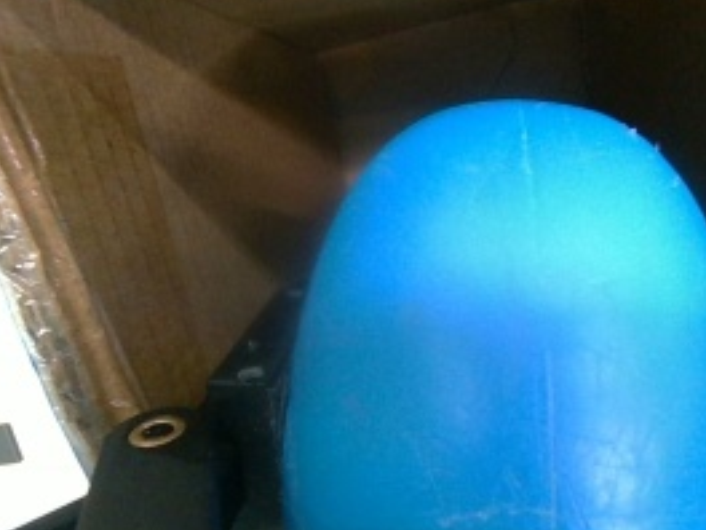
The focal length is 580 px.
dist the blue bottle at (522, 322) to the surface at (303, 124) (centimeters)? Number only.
12.7
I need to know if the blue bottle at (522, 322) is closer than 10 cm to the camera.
Yep
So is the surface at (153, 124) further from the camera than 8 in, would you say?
Nope
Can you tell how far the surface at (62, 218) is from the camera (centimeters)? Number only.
7.1
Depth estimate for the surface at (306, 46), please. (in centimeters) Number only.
18.8
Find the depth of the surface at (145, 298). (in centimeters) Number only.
8.6
